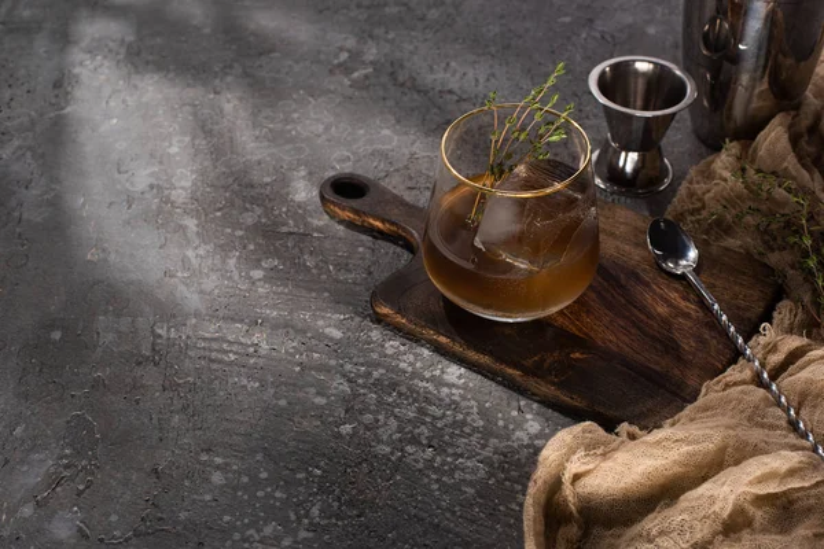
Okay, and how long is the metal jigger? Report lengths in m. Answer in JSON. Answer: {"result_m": 0.077}
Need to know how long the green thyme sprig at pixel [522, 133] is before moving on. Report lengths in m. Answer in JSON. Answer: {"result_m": 0.091}
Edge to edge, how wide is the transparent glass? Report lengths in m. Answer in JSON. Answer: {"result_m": 0.080}
